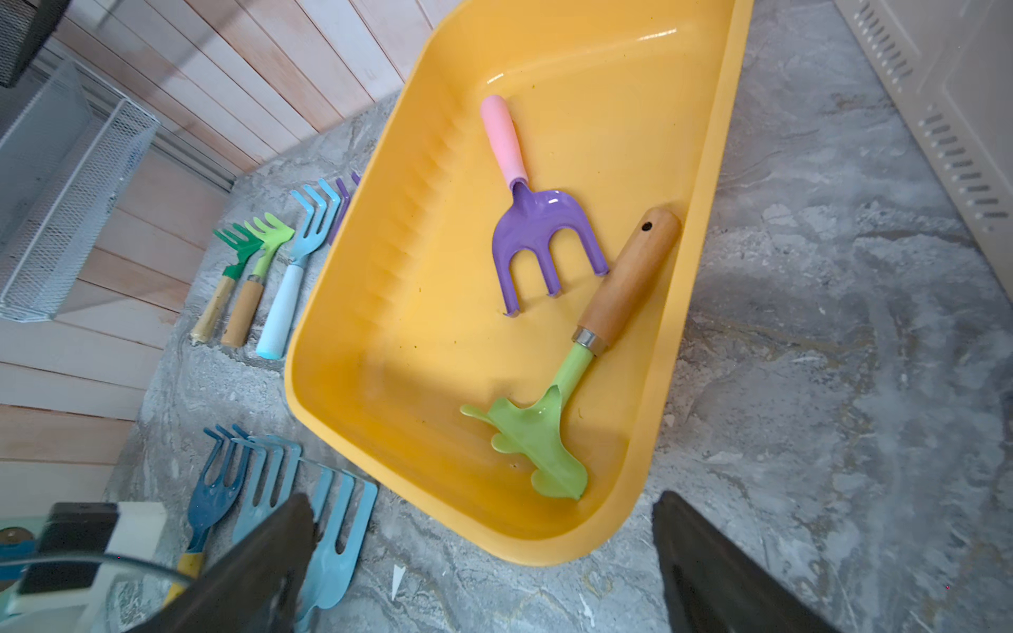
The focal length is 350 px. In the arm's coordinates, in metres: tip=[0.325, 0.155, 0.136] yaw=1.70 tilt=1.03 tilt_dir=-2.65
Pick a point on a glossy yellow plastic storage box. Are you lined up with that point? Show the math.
Glossy yellow plastic storage box: at (617, 77)
Where the gripper would land if lowered straight down: (604, 510)
Error right in the picture: about 0.054 m
Error up in the picture: about 0.284 m
Picture right, in the arm's axes = (cos(yaw), sin(yaw)) = (cos(1.70), sin(1.70)) = (-0.129, 0.992)
Picture up, in the arm's axes = (-sin(yaw), cos(yaw)) = (-0.992, -0.129)
Move = error right * picture right + error up * picture up = 0.054 * (-0.129, 0.992) + 0.284 * (-0.992, -0.129) = (-0.289, 0.017) m
New position = tip + move = (0.325, 0.155) + (-0.289, 0.017) = (0.036, 0.172) m
Distance to move = sqrt((-0.289)^2 + 0.017^2) = 0.289 m
Lined up (within 0.02 m)? 0.289 >= 0.02, so no
